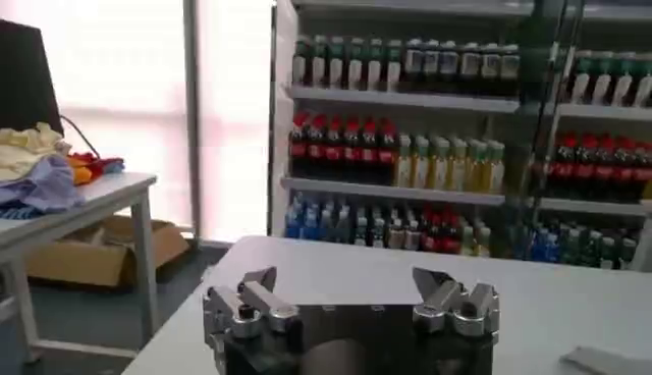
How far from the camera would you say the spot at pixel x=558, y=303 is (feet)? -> 1.6
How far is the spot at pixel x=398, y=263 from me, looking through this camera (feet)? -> 1.9
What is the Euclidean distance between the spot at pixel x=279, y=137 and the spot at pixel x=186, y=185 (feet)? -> 3.5
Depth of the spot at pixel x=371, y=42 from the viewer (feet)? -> 4.2
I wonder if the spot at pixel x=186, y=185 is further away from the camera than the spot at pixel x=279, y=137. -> yep
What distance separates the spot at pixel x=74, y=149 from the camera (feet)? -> 6.8
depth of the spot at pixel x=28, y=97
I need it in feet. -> 3.1
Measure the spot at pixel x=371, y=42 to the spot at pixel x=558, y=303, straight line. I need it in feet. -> 3.6
